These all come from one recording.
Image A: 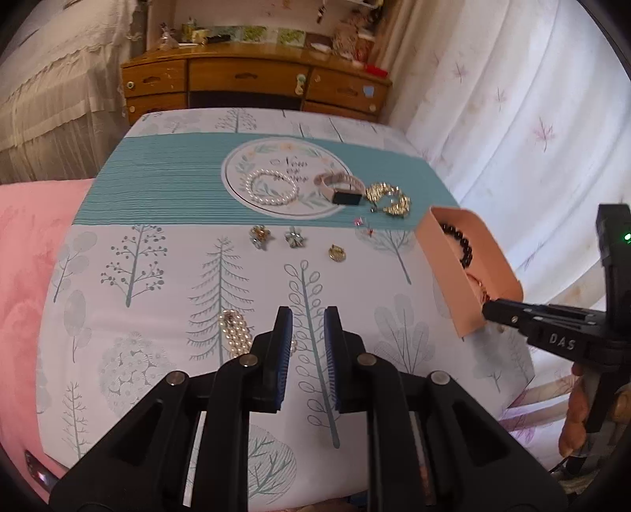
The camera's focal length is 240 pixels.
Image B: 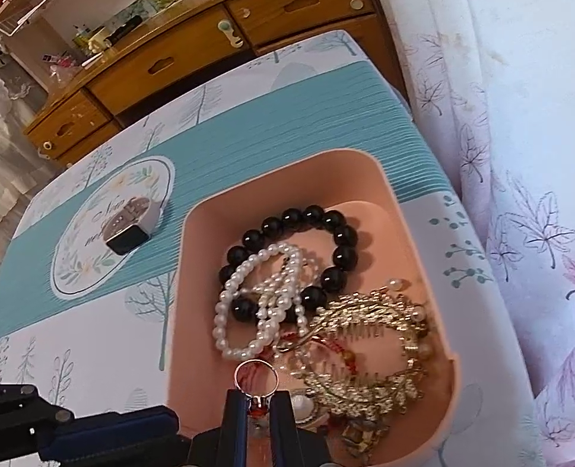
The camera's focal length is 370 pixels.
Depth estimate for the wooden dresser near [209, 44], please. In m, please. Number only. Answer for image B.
0.897
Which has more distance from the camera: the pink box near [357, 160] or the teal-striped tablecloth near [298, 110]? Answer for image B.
teal-striped tablecloth
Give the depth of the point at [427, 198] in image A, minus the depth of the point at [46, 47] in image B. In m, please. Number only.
-0.773
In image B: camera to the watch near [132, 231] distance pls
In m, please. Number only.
0.319
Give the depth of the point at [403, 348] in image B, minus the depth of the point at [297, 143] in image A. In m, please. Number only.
-0.245
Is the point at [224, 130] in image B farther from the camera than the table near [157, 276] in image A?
Yes
